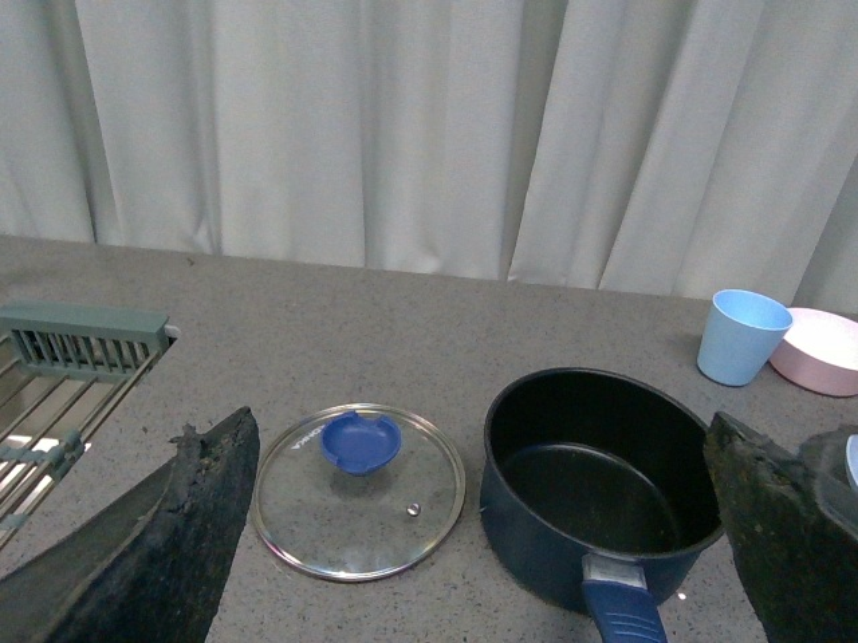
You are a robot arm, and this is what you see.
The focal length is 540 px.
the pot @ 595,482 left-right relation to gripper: right
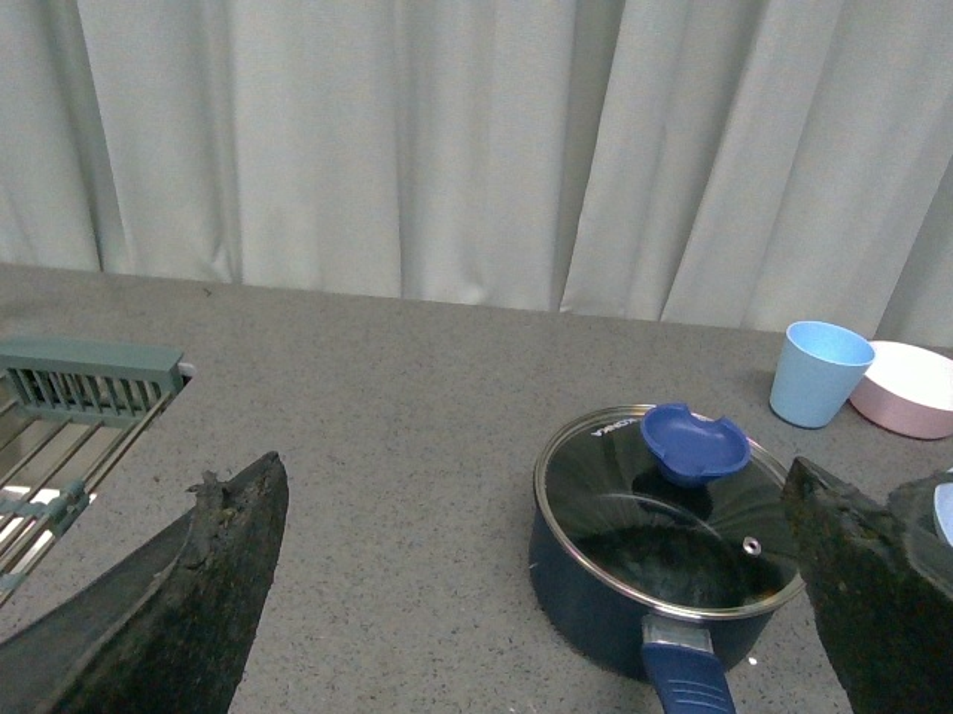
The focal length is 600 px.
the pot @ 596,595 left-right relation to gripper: right
